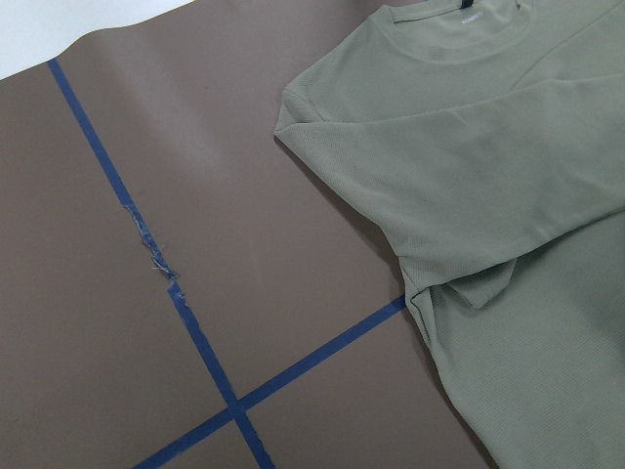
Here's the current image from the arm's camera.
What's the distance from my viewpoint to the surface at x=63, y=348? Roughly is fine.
36 centimetres
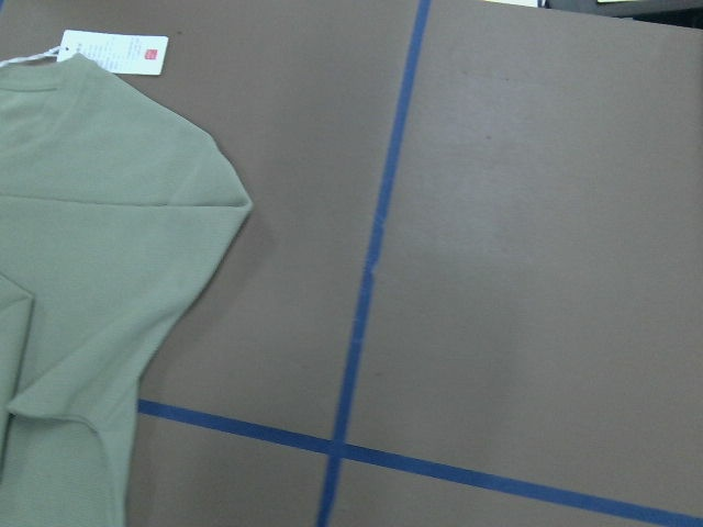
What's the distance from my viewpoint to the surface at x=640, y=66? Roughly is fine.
43 centimetres
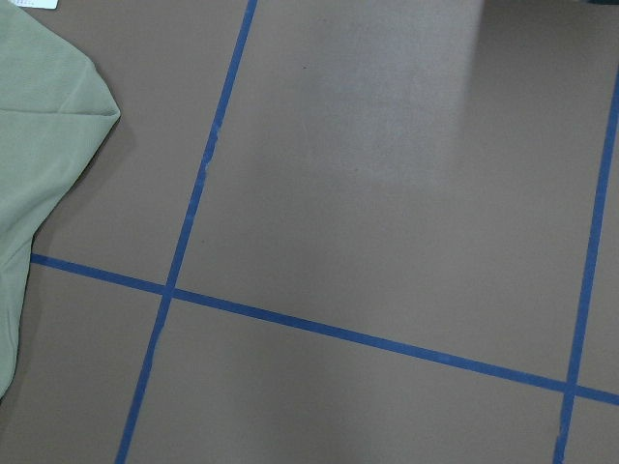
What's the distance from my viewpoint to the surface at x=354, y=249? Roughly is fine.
45 centimetres
